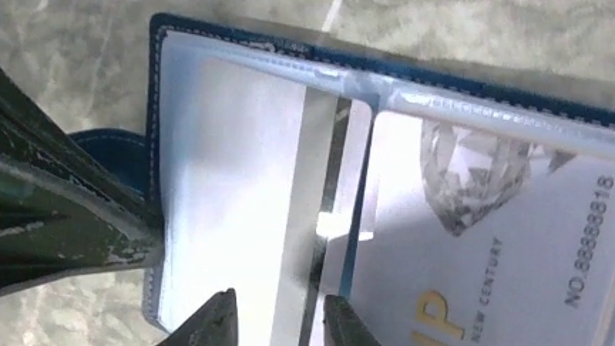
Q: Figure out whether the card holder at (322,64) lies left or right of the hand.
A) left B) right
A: B
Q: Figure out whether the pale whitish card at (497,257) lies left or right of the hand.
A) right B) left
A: A
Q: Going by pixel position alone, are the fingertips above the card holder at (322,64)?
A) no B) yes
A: A
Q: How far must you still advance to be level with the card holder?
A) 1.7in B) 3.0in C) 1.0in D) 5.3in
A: A
